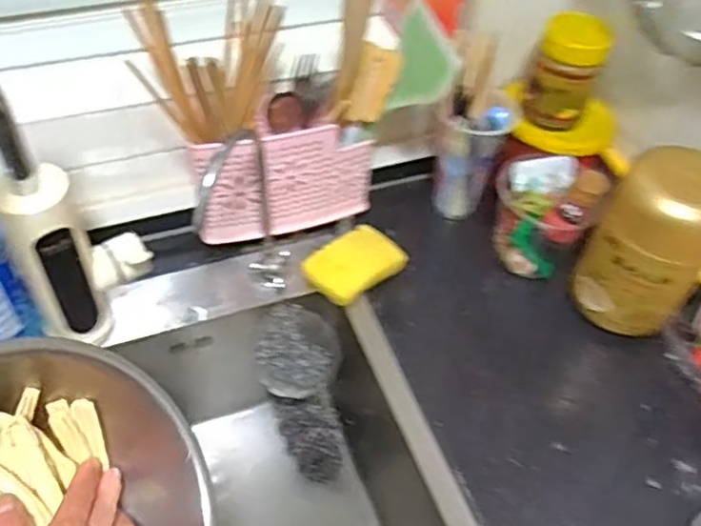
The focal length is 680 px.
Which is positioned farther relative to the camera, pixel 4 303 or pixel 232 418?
pixel 232 418

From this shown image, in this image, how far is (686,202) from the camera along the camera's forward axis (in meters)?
0.62

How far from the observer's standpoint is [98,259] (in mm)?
640

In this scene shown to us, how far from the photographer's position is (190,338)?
71.9 centimetres

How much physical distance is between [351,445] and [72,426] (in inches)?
15.35

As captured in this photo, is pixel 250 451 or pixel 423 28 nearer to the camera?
pixel 423 28

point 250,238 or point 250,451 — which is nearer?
point 250,238

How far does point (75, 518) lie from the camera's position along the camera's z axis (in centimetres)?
46.6

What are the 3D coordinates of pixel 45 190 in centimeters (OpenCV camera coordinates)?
(-24.7, -5.9, 54.8)

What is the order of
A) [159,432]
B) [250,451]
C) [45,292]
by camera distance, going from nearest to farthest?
[159,432] < [45,292] < [250,451]

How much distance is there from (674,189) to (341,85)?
32.0 centimetres

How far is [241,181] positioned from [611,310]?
398 mm

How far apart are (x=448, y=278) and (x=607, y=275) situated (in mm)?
210

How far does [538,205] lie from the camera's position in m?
0.73

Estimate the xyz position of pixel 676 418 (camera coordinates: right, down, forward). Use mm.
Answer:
(371, 177, 771)

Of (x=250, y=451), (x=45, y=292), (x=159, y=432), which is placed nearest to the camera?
(x=159, y=432)

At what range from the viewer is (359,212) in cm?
77.6

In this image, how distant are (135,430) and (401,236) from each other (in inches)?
16.58

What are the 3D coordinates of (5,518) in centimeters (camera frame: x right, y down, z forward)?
(-22.4, 16.6, 44.1)

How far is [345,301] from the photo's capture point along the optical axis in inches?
28.27

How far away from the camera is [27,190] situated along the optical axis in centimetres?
54.4

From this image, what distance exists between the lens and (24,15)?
72.8cm

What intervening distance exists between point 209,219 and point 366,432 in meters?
0.33
